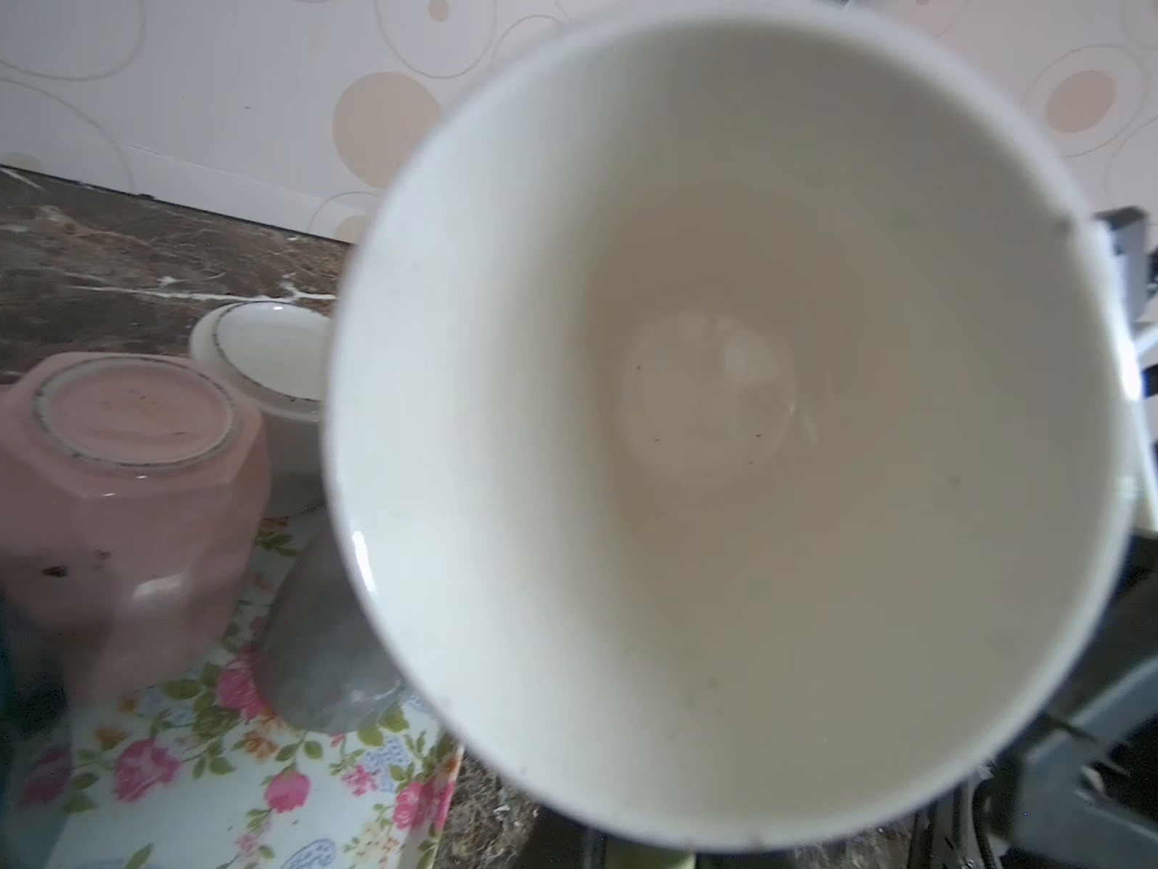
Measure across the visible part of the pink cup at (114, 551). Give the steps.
True size ~ 12.6 cm
Opposite edges: (114, 354), (114, 695)
Apparent size = 695 - 354 = 341 px
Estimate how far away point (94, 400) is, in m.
0.15
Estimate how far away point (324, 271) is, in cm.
43.1
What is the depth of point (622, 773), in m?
0.06
